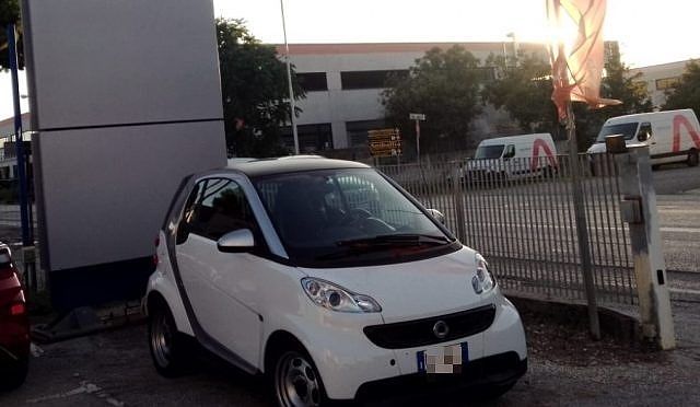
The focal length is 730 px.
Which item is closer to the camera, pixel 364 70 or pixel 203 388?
pixel 203 388

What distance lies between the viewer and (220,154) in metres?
9.35

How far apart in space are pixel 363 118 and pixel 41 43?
153 ft

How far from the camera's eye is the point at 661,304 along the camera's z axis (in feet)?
18.1

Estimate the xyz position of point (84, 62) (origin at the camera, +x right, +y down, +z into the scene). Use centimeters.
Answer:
(-306, -162, 840)

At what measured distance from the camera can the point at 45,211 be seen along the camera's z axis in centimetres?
815

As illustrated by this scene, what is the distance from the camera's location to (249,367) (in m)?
4.66

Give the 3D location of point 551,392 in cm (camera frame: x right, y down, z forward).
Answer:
(136, 127, 491)

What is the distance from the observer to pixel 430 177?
782 cm

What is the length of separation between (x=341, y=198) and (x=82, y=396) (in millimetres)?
2524

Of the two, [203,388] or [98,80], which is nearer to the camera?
[203,388]

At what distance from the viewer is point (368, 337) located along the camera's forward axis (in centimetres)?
400

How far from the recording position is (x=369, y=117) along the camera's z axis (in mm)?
54500

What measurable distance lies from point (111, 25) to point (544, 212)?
5453 millimetres

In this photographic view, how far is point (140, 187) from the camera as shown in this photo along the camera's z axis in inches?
344

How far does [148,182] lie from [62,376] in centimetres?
309

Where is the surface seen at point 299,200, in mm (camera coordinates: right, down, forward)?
(-348, -19, 4992)

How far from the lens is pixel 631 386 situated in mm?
4895

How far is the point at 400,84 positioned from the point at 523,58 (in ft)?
27.8

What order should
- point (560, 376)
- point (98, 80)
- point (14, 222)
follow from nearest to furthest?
point (560, 376), point (98, 80), point (14, 222)

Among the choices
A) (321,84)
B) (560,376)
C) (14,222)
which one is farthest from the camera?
(321,84)

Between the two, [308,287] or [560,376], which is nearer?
[308,287]

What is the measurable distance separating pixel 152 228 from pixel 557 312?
4.91m
